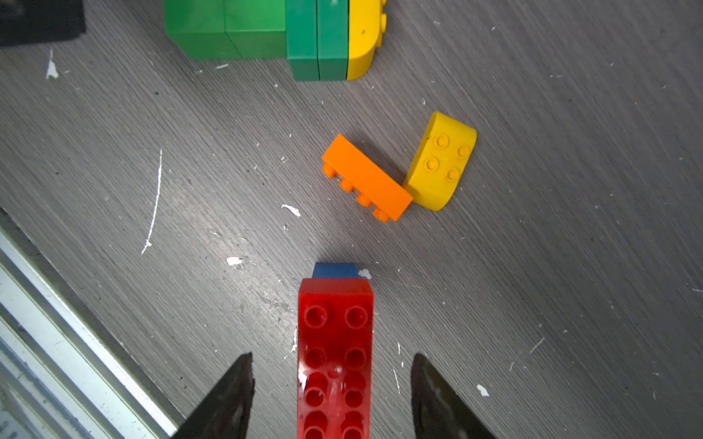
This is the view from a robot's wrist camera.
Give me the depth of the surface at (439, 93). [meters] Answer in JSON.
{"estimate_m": 0.196}
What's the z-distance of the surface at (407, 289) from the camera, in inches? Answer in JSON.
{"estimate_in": 8.1}
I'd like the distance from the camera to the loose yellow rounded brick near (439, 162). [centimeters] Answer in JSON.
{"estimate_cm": 17.9}
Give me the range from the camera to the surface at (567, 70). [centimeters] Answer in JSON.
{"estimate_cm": 20.0}
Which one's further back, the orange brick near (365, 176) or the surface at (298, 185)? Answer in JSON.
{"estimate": "surface at (298, 185)"}
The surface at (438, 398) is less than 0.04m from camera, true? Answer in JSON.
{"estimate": false}
